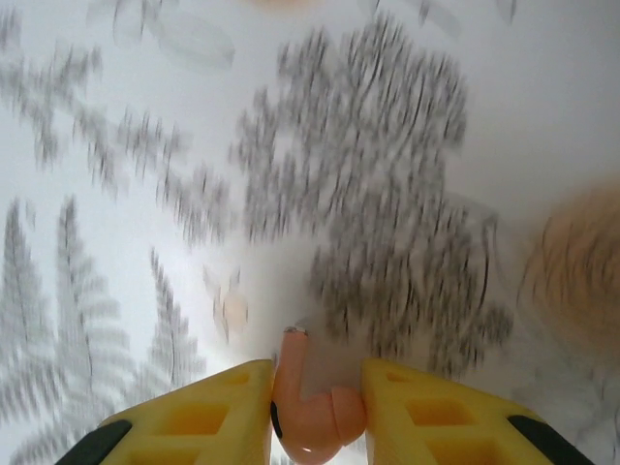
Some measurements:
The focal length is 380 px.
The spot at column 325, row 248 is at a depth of 0.09 metres.
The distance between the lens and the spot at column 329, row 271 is 0.09 metres.
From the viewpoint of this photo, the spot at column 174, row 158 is 0.10 metres away.
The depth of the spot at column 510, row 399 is 0.09 metres.
